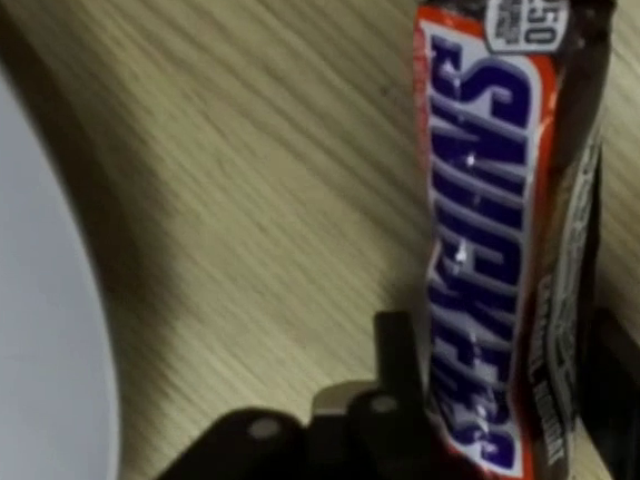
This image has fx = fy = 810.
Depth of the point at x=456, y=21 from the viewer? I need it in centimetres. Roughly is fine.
It's about 13 centimetres away.
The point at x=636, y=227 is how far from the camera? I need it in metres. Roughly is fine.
It's about 0.16 metres away.
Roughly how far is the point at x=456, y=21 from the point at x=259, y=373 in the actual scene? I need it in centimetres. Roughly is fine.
Approximately 9 centimetres.
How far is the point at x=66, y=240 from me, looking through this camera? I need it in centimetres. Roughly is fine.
Its depth is about 16 centimetres.
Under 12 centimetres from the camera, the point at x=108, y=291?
no
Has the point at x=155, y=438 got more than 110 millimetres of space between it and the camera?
yes
